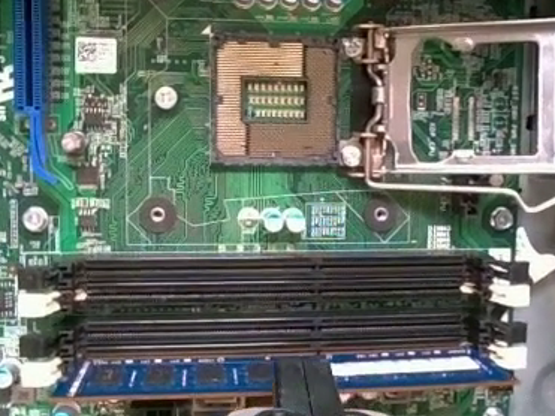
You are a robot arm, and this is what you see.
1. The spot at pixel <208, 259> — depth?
192 millimetres
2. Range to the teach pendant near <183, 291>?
I don't see a teach pendant.
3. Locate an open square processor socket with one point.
<276, 99>
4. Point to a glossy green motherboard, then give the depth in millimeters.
<171, 172>, 193 millimetres
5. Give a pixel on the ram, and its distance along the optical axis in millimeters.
<243, 374>, 181 millimetres
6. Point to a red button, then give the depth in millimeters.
There isn't a red button in this view.
